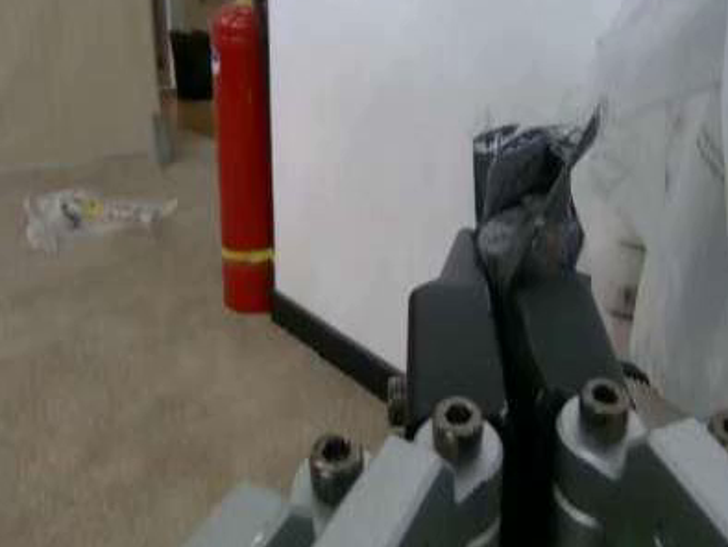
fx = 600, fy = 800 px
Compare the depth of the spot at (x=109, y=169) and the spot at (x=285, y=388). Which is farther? The spot at (x=109, y=169) sits farther back.
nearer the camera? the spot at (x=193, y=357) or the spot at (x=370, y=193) That would be the spot at (x=370, y=193).
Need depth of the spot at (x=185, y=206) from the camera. Maybe 171.9 centimeters.
